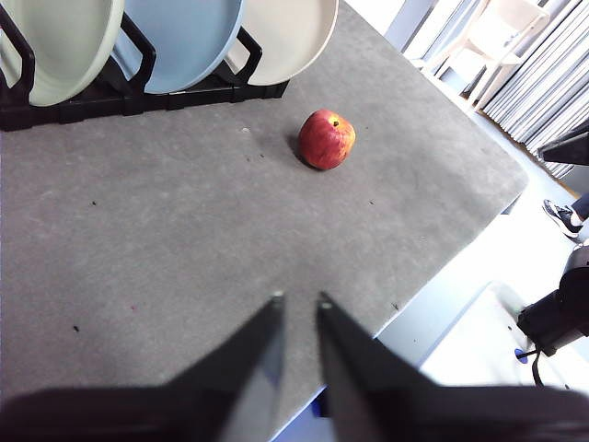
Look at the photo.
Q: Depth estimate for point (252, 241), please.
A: roughly 44.1 centimetres
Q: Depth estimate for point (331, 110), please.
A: roughly 69.5 centimetres
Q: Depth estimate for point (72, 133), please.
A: roughly 43.6 centimetres
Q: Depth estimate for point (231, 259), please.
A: roughly 41.4 centimetres
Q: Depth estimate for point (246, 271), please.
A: roughly 41.3 centimetres
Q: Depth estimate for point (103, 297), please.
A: roughly 34.2 centimetres
